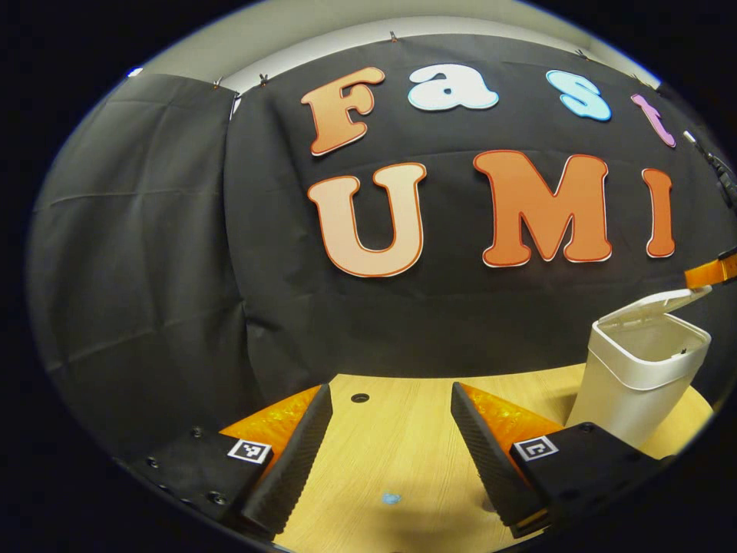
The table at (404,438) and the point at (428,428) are 6.4 centimeters apart.
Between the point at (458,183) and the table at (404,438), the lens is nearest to the table at (404,438).
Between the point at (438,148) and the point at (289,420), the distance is 65.6 centimeters.
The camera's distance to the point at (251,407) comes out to 69.7 centimeters.
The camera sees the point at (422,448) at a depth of 38.9 centimeters.
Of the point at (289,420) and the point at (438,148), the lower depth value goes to the point at (289,420).
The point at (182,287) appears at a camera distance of 56.5 centimeters.
